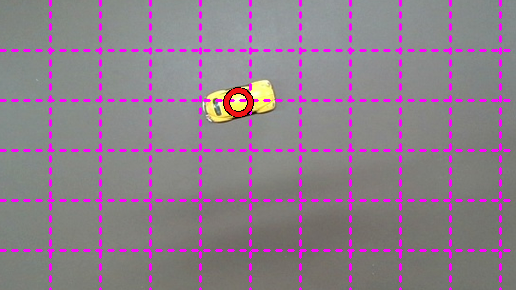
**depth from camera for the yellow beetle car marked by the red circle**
55.4 centimetres from the camera.

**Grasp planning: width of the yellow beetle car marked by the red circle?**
The yellow beetle car marked by the red circle: about 4.4 centimetres.

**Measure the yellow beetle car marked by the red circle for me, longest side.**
Maybe 11.2 centimetres.

